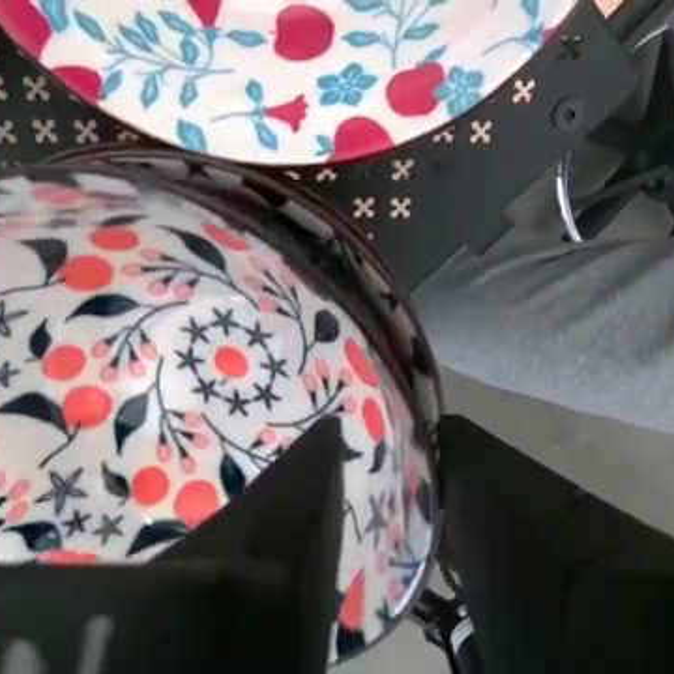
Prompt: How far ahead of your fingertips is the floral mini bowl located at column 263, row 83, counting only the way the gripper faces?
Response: 3.4 centimeters

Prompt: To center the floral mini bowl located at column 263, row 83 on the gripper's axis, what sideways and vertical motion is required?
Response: left by 2.6 centimeters, up by 6.3 centimeters

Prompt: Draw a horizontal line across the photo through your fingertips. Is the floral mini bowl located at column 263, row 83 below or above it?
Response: above

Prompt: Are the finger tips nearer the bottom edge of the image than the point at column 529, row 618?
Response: no

